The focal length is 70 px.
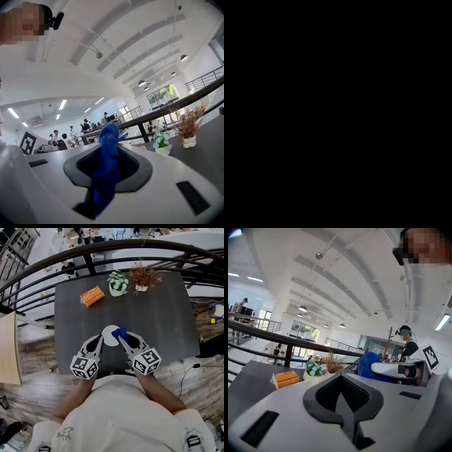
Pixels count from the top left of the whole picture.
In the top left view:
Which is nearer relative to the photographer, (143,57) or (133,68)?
(143,57)

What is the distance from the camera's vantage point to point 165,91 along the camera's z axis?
492.9 centimetres

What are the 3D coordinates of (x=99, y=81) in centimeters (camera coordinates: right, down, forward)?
(-60.6, -156.4, 312.9)

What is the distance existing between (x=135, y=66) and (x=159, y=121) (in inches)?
202.26

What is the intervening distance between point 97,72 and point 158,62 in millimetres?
4254

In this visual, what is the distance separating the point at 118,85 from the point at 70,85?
139.36 inches

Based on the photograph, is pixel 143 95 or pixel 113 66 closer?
pixel 113 66

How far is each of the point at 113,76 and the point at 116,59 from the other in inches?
60.58

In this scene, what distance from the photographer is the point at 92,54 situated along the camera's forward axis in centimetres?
202.6

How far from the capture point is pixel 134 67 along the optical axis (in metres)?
3.695

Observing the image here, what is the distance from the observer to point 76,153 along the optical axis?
0.065 m

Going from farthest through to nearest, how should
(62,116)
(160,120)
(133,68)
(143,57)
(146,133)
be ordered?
(160,120)
(62,116)
(133,68)
(143,57)
(146,133)

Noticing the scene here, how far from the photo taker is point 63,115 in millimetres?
4525

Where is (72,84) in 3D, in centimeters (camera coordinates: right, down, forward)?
(-130.1, -89.0, 185.7)

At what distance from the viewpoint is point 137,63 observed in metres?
3.223

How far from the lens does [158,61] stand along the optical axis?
3.361m

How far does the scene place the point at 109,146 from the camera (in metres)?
0.085

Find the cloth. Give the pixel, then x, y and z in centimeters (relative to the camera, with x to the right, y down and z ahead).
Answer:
[105, 170], at (-0.9, 8.1, 7.4)
